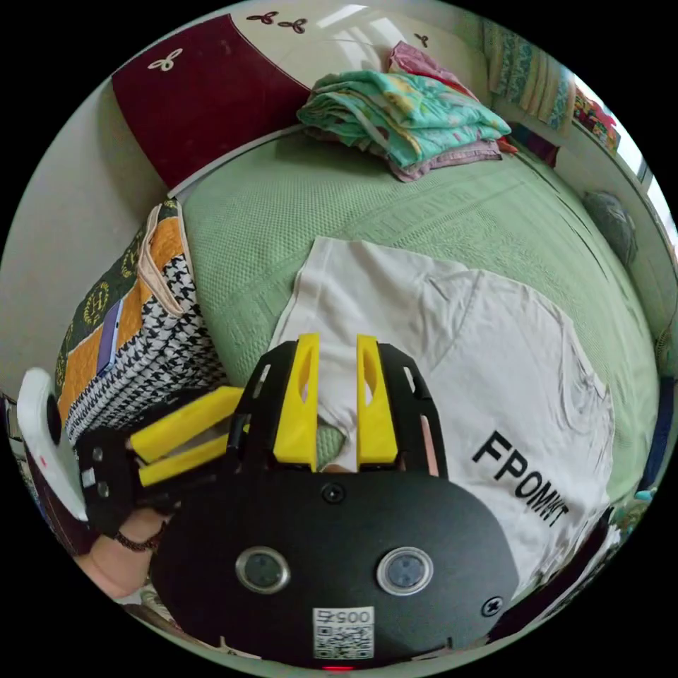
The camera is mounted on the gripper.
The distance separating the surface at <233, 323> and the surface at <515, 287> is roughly 14.5 inches.
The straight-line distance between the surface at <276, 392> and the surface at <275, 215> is 11.8 inches.
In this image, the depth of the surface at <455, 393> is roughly 6.7 inches.
